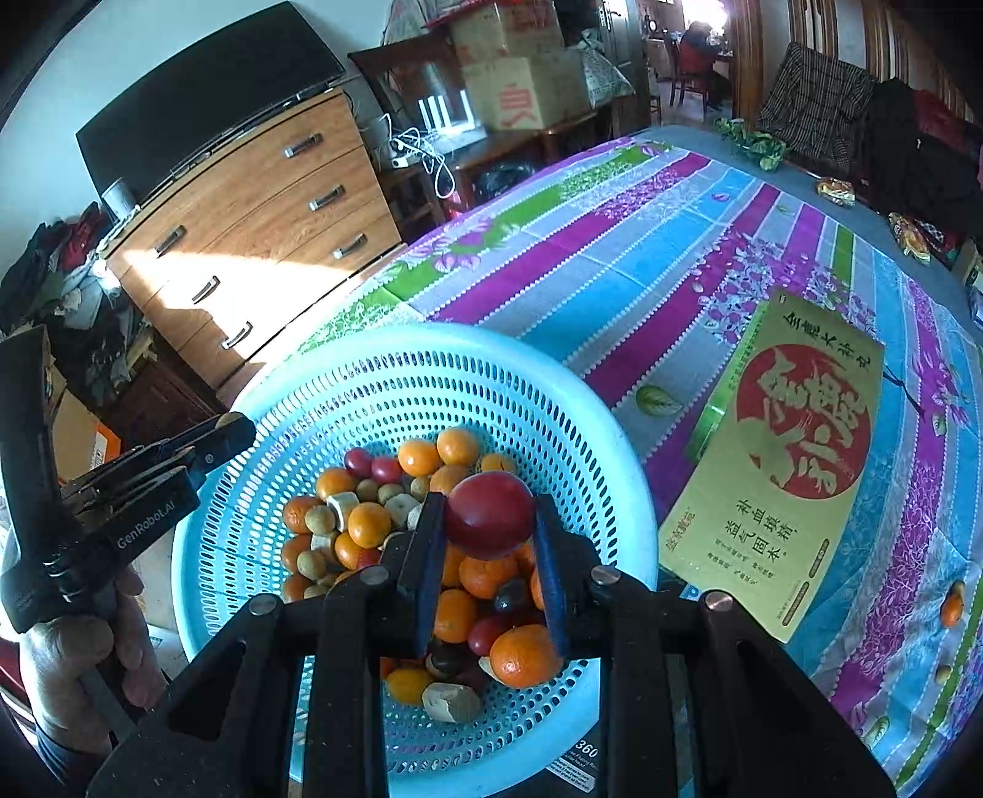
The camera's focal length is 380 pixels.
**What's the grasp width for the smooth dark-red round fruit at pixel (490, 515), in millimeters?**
27 mm.

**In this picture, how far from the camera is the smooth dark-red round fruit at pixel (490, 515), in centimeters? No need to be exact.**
11 cm.

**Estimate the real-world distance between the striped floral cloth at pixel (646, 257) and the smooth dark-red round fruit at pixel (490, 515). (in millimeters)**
481 mm.

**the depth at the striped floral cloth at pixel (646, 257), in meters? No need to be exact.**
0.46 m.

